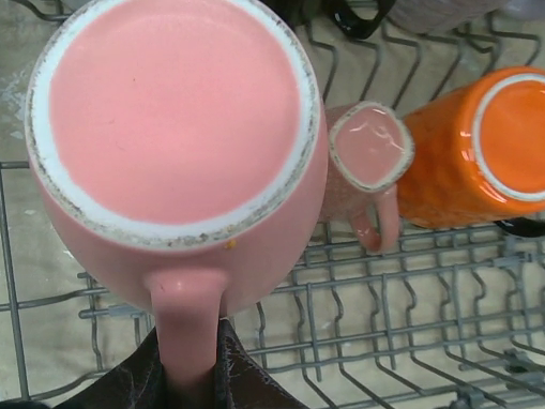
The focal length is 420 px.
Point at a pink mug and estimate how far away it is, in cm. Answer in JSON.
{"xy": [177, 141], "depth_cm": 7.7}
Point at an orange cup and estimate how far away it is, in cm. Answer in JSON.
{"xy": [484, 166], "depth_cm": 22.1}
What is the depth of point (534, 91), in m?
0.224
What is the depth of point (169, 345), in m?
0.093
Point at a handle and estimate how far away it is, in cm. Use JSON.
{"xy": [186, 294], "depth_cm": 8.2}
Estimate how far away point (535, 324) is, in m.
0.334
